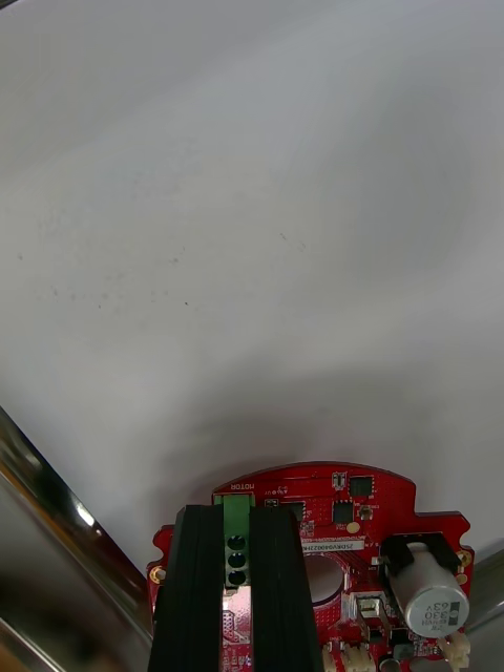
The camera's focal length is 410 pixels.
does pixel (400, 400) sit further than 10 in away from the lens No.
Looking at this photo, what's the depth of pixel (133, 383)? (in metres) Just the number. 0.112
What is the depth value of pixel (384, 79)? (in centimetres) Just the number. 9.7
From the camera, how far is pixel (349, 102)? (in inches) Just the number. 3.8
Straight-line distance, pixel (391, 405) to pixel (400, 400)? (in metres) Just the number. 0.003
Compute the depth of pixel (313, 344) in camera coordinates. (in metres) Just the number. 0.116
